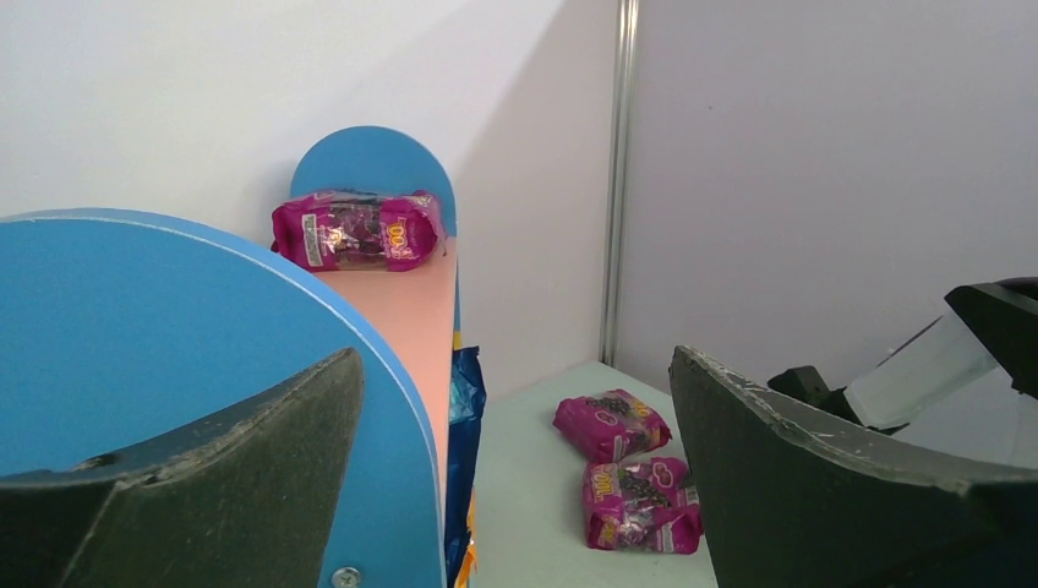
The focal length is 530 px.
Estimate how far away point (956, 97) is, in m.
0.667
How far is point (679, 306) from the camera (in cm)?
107.1
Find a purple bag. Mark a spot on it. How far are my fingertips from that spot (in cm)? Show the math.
Where the fingertips would meet: pixel (516, 359), depth ≈ 14.9 cm
Purple bag: pixel (639, 502), depth ≈ 72.3 cm
Forward = object depth - fingertip depth = 72.3 - 14.9 = 57.4 cm
Right of the fingertips ≈ 16.4 cm
Down from the fingertips ≈ 26.7 cm
Total distance = √(forward² + right² + down²) = √(57.4² + 16.4² + 26.7²) = 65.4 cm
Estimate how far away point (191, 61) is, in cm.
60.0
